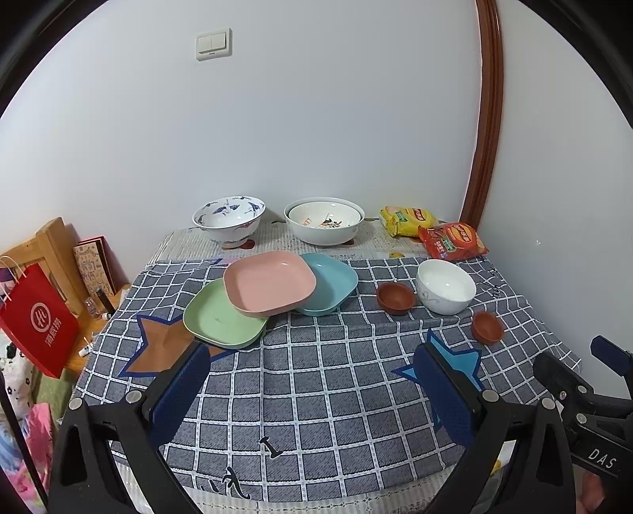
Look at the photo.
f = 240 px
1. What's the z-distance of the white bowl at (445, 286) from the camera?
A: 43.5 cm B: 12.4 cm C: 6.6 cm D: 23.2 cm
A
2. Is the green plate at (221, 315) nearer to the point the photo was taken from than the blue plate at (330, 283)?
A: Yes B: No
A
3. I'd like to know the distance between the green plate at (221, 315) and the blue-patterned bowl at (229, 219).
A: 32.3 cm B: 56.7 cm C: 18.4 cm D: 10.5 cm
A
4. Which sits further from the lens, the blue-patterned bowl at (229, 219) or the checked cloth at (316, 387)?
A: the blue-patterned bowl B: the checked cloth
A
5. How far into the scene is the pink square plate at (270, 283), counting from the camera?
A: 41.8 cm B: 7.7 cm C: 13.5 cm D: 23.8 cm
A
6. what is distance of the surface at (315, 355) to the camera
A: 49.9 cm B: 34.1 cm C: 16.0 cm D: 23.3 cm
B
